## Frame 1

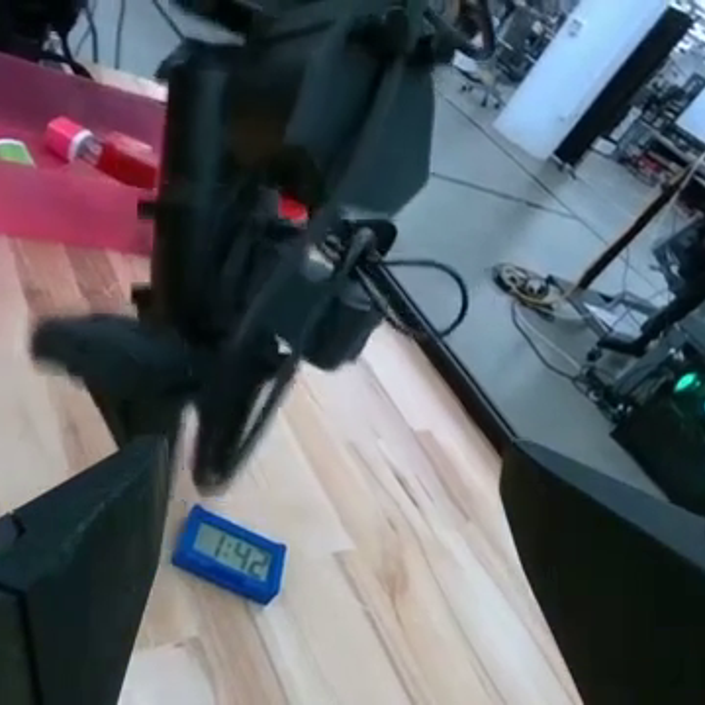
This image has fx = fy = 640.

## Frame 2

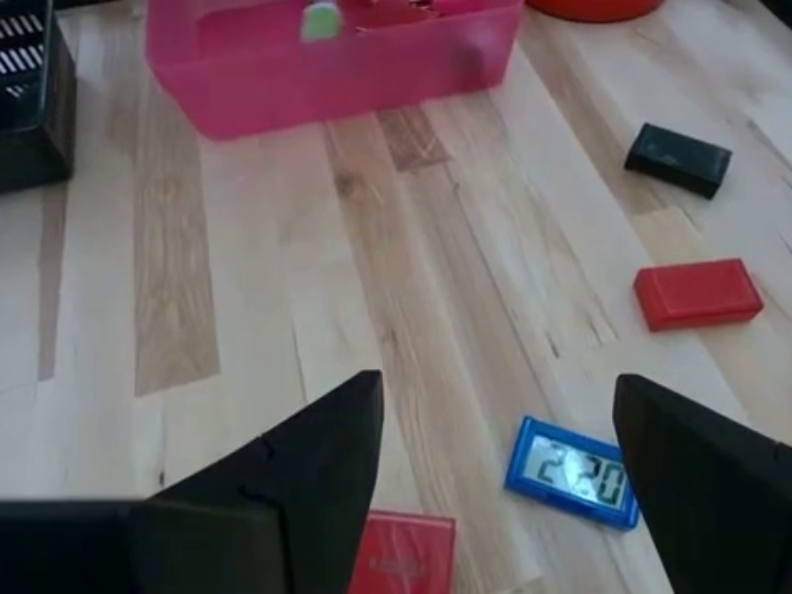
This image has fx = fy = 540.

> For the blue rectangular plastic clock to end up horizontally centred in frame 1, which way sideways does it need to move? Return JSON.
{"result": "right"}
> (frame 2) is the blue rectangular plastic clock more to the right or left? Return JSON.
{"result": "right"}
